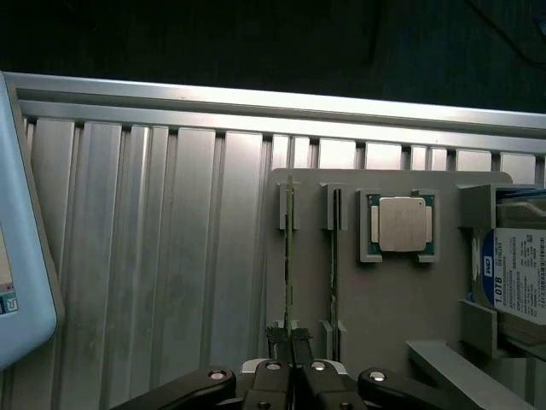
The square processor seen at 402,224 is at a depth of 262 millimeters.
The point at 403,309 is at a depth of 273 millimeters.
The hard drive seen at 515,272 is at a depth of 223 millimeters.
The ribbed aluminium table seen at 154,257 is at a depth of 280 millimeters.
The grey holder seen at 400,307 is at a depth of 272 millimeters.
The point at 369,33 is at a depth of 1150 millimeters.
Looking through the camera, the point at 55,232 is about 277 millimeters away.
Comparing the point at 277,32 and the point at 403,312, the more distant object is the point at 277,32.
